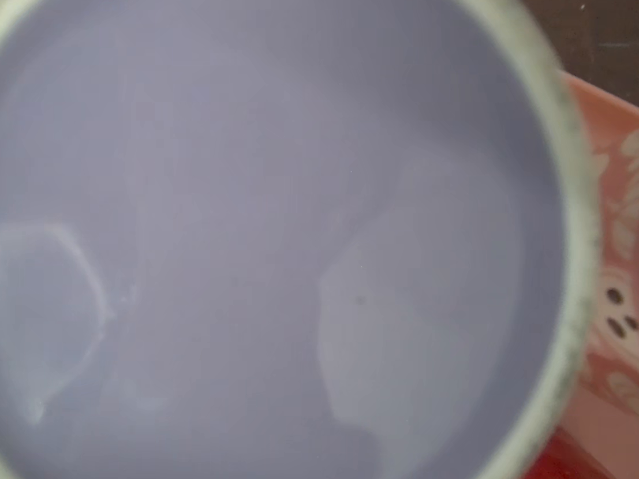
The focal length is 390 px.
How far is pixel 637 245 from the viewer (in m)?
0.096

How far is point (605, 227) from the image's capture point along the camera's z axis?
10.6 cm

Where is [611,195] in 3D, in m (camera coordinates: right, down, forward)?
(0.070, -0.011, 0.109)

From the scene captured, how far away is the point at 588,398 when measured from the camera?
0.202 m

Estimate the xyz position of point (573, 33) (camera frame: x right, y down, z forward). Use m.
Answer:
(0.119, -0.093, 0.205)

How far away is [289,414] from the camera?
0.052 m

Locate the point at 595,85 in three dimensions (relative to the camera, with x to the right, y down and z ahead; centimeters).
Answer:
(12.7, -6.9, 20.5)

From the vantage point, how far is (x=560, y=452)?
170mm

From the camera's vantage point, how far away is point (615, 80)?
0.204 meters

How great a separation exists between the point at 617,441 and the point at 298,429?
8.10 inches

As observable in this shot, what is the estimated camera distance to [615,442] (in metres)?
0.201

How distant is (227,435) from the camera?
49 millimetres

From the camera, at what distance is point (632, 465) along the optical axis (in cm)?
20.1
